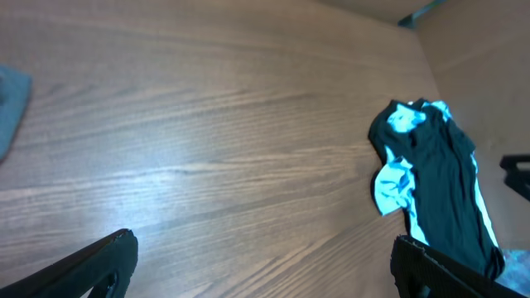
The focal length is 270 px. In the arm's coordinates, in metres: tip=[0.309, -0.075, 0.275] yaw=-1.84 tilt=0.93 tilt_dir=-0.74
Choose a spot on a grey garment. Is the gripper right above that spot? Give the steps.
Grey garment: pixel (15, 81)
Going straight down, the gripper lands at: (140, 243)
Error right in the image ≈ -0.147 m
Error up in the image ≈ 0.154 m
Image right, in the arm's axes = (cos(yaw), sin(yaw)) = (cos(-1.84), sin(-1.84)) = (-0.266, -0.964)
Image up, in the arm's axes = (-sin(yaw), cos(yaw)) = (0.964, -0.266)
Move = error right · image right + error up · image up = -0.147 · (-0.266, -0.964) + 0.154 · (0.964, -0.266) = (0.188, 0.101) m
New position = tip + move = (0.309, -0.075) + (0.188, 0.101) = (0.497, 0.026) m
Distance to move = √(0.188² + 0.101²) = 0.213 m
Lined up (within 0.02 m)? 0.213 ≥ 0.02, so no
